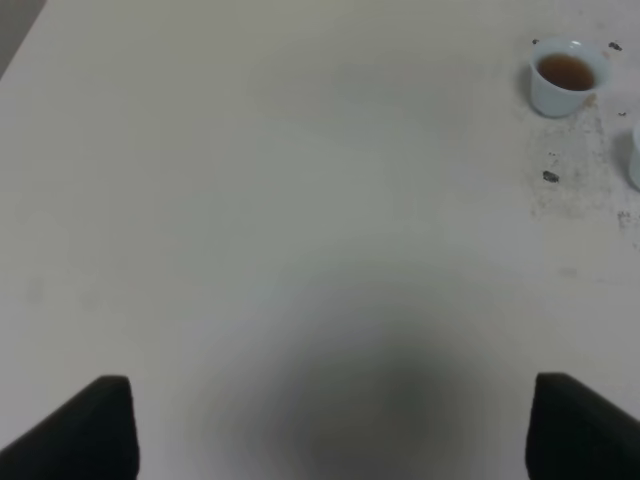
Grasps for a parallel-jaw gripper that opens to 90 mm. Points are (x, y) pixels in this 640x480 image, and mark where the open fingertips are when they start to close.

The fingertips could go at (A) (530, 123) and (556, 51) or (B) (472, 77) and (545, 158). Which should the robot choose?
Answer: A

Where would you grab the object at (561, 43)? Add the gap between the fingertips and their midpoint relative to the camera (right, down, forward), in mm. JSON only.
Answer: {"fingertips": [[522, 65], [599, 116]], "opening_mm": 70, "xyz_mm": [176, -116, 460]}

